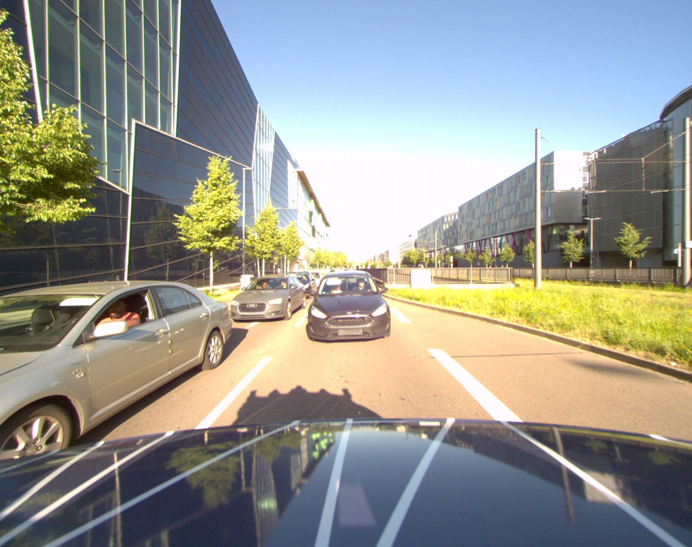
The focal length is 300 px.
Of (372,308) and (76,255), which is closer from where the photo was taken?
(372,308)

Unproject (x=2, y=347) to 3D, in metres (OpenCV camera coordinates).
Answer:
(-3.71, 0.80, 3.30)

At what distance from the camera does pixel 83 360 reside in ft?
8.69

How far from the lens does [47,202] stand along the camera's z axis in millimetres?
7518

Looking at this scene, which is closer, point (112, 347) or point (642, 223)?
point (112, 347)

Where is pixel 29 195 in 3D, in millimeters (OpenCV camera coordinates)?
(-7231, -1778, 6918)

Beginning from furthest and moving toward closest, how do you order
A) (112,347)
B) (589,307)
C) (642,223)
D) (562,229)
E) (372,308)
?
(562,229)
(642,223)
(589,307)
(372,308)
(112,347)

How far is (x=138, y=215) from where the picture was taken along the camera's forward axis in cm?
1683

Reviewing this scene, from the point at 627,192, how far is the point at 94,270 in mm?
70536

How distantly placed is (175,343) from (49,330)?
4.39 feet

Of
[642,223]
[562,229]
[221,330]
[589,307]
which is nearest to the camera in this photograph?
[221,330]

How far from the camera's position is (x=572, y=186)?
217 feet

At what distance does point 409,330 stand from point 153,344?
586 cm

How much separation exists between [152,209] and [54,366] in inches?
728

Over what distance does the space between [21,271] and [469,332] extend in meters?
15.2

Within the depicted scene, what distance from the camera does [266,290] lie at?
10.3 metres

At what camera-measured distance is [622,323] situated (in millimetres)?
7241

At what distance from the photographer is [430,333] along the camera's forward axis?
7.50 m

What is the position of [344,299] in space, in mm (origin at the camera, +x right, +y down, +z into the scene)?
(-27, 607, 7085)

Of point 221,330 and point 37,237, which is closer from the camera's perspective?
point 221,330

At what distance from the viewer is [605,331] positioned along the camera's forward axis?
6.66m

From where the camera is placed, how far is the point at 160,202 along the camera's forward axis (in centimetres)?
1871

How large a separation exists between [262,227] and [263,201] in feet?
50.1
